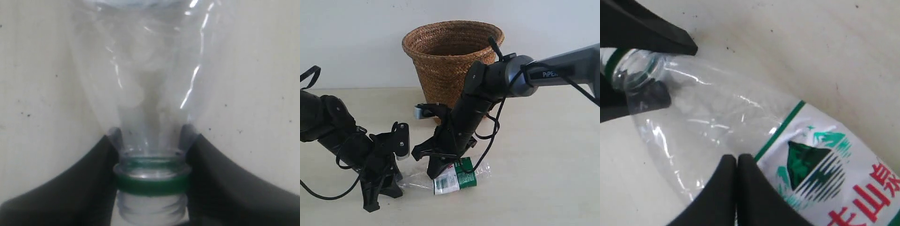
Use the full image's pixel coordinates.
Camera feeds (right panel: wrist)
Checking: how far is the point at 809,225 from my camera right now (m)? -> approximately 0.069 metres
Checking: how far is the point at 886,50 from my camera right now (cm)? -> approximately 11.2 centimetres
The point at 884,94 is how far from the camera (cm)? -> approximately 11.5 centimetres
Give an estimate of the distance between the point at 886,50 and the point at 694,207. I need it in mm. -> approximately 93 millimetres
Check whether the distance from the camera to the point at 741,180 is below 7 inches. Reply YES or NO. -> YES
